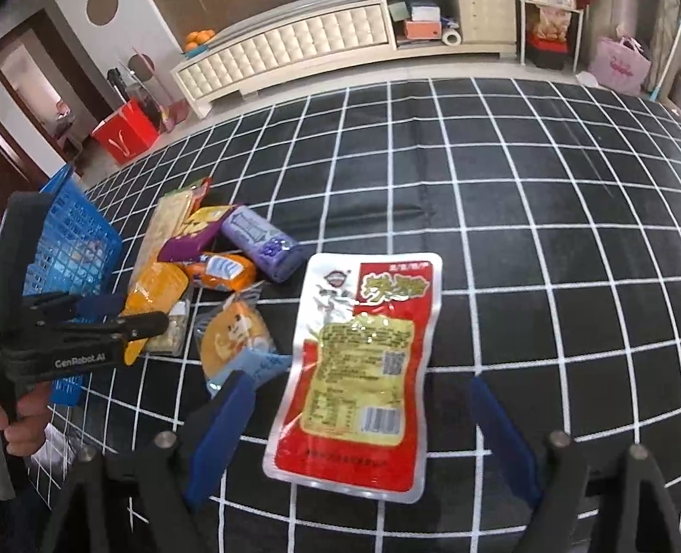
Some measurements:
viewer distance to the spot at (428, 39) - 109.6cm
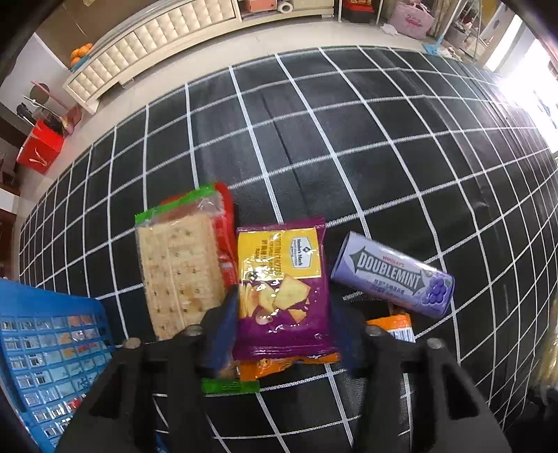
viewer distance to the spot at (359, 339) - 7.1cm
